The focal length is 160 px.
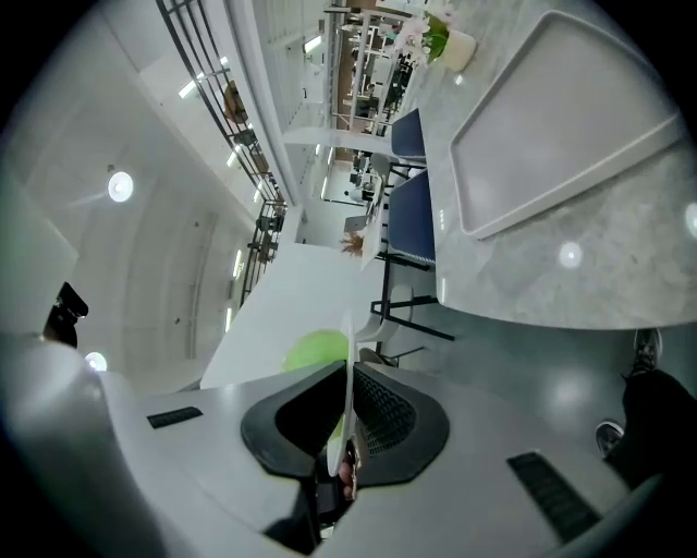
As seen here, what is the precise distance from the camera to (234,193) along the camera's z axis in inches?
177.99

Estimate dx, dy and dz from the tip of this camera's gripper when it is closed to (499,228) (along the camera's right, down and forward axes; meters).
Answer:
(0.240, -0.138, 0.092)

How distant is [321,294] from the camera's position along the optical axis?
2.886 m

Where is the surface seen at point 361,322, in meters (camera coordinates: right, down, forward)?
(0.184, 0.696, 2.824)

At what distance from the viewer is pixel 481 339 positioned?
0.899 meters

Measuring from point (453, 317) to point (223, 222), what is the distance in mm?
7534

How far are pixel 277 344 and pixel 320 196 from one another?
5207 mm

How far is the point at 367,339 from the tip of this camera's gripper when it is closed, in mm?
1177

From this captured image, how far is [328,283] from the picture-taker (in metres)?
2.930

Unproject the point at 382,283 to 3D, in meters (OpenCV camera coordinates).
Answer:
(0.592, 0.029, 2.970)

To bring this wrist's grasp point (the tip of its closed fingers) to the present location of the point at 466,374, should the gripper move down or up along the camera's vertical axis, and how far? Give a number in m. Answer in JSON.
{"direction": "down", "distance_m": 0.616}

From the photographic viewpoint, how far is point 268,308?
279.3cm

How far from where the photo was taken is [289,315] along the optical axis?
2792mm

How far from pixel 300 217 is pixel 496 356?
200.08 inches

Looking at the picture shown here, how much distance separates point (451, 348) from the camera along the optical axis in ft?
3.894

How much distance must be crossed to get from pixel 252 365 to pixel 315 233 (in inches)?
170.45

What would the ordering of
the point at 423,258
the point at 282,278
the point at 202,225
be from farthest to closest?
the point at 202,225 > the point at 282,278 > the point at 423,258

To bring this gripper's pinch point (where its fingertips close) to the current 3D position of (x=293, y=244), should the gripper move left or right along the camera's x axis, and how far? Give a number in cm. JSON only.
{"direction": "left", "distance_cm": 110.5}

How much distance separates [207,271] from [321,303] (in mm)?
5100

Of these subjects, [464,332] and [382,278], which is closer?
[464,332]

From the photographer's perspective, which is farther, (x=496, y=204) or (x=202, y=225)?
(x=202, y=225)

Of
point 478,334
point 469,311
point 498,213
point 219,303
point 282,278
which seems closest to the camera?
point 498,213

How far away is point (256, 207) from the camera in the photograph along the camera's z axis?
5.956 metres

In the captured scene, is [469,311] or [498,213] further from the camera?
[469,311]

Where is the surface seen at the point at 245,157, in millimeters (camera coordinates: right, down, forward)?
(-2456, -2926, 2903)

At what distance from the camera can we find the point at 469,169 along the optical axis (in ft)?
0.835

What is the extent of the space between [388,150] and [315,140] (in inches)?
50.95
